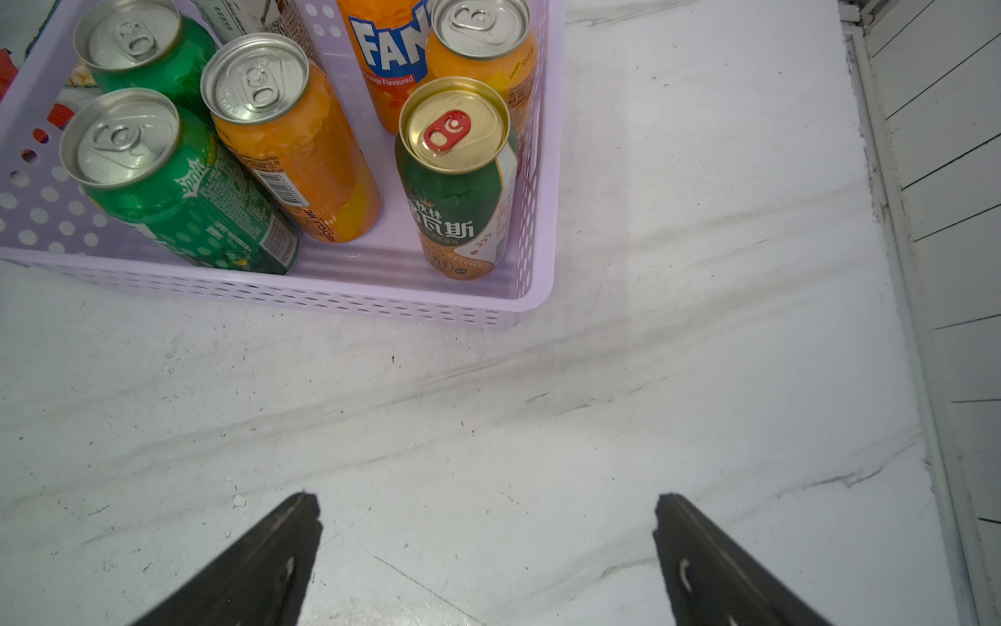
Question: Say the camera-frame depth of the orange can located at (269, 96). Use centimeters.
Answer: Roughly 17.5 centimeters.

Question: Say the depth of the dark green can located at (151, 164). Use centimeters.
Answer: Roughly 16.4 centimeters.

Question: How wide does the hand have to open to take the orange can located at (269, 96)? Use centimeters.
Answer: That'd be about 5.9 centimeters.

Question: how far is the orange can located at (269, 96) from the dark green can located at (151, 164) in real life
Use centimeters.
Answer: Close to 6.1 centimeters.

